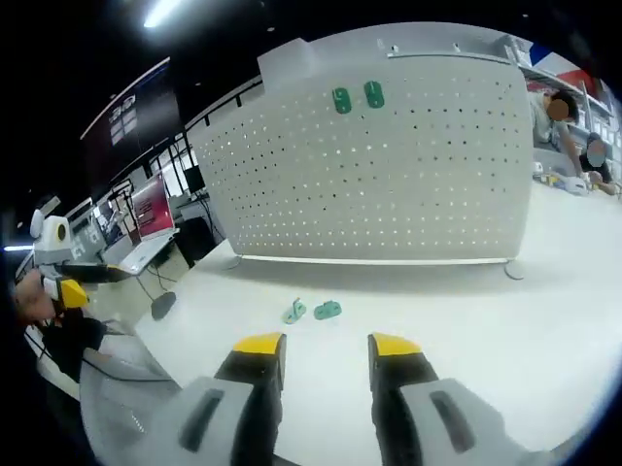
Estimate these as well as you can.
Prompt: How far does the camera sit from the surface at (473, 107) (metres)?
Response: 0.195

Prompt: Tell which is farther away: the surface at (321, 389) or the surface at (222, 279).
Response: surface at (222, 279)

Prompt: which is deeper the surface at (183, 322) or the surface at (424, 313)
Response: surface at (183, 322)

